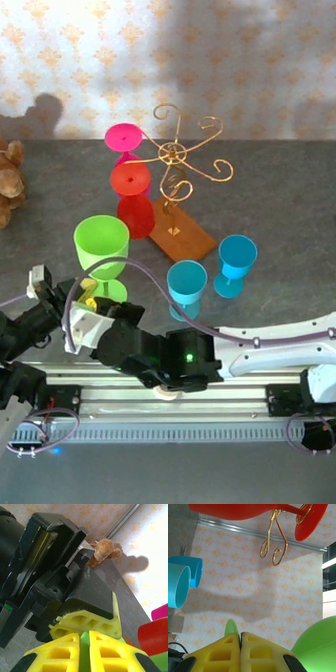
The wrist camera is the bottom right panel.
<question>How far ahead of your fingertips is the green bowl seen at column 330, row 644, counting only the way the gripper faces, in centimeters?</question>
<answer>1.8 cm</answer>
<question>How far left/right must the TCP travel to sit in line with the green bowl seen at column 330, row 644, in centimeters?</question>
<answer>right 7.7 cm</answer>
